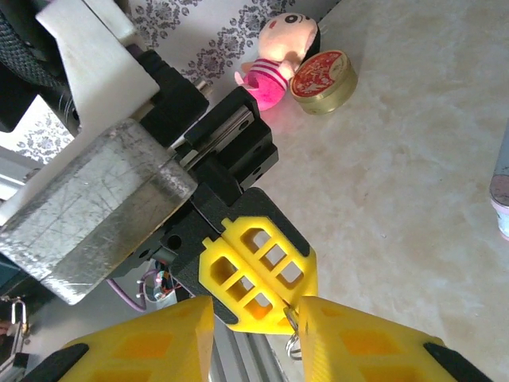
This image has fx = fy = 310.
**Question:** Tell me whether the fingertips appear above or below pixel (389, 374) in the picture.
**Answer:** above

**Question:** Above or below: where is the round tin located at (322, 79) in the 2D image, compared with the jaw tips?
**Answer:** above

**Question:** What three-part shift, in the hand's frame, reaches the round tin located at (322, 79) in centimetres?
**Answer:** right: 10.2 centimetres; up: 2.4 centimetres; forward: 42.1 centimetres

